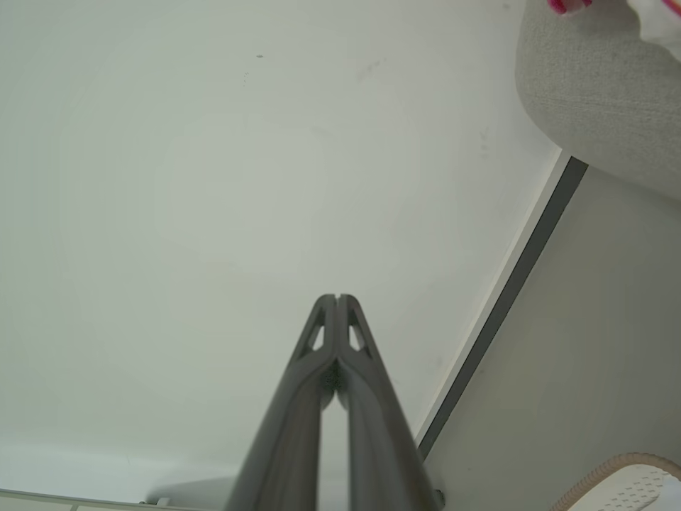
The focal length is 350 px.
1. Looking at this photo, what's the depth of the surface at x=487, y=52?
54 cm
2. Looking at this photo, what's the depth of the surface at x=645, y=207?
51 cm
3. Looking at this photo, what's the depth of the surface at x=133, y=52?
51 cm
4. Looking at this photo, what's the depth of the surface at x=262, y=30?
51 cm
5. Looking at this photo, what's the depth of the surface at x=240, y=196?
62 cm
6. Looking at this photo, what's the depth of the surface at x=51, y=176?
58 cm
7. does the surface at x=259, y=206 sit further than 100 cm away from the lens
no
